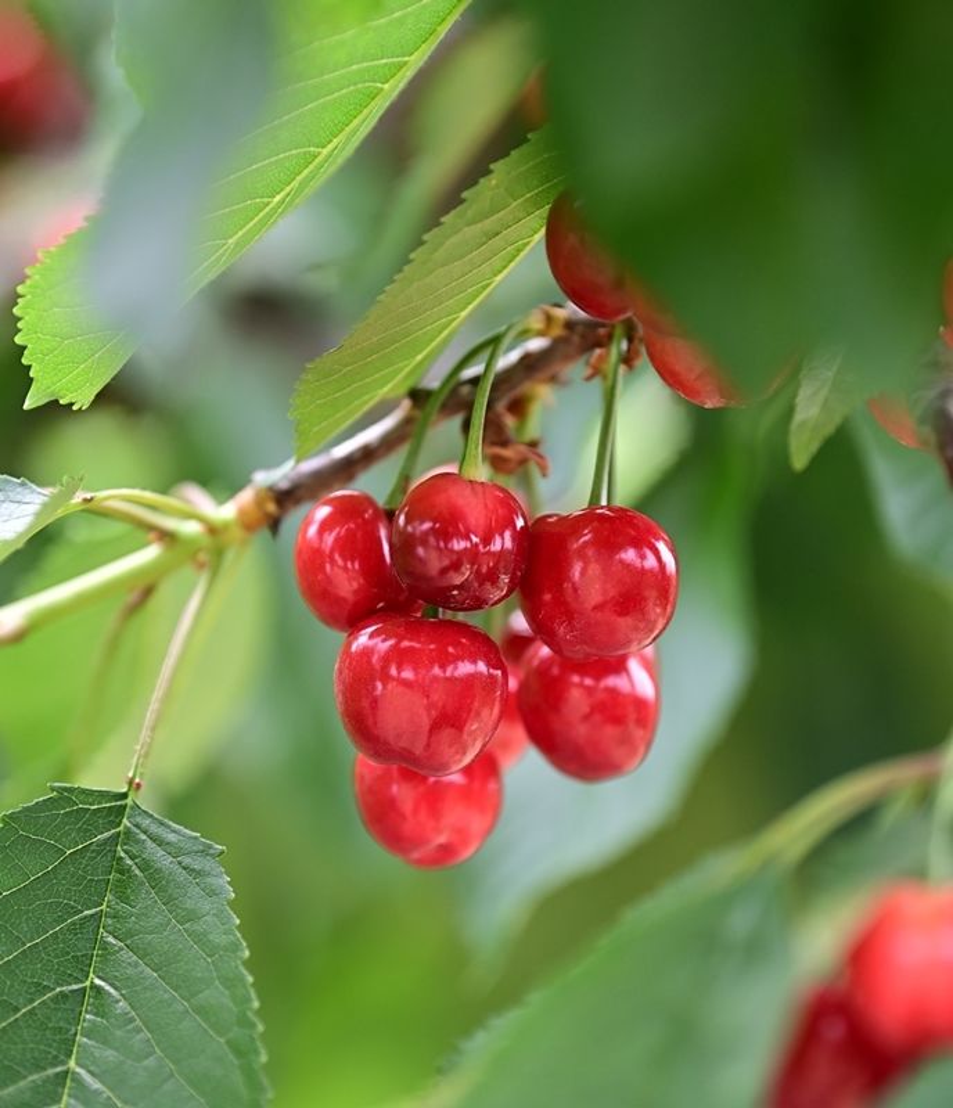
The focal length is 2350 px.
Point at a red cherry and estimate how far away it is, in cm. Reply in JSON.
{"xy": [420, 691], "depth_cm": 29.7}
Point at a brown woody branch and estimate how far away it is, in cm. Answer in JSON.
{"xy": [405, 420], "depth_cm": 33.5}
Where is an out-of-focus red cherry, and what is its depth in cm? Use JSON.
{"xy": [430, 809], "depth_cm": 32.6}
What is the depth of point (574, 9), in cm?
22.0
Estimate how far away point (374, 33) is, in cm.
26.8
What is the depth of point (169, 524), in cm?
35.4
